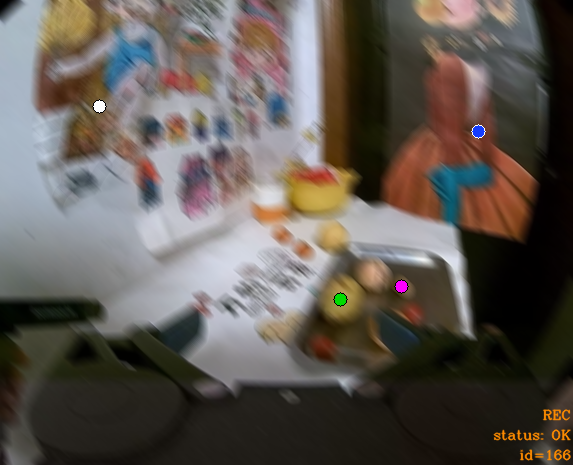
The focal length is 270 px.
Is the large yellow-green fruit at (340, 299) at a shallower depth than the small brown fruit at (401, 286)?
Yes.

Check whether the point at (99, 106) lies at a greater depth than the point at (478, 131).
No.

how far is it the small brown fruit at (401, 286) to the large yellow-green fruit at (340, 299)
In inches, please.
4.6

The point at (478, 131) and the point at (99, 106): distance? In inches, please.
40.0

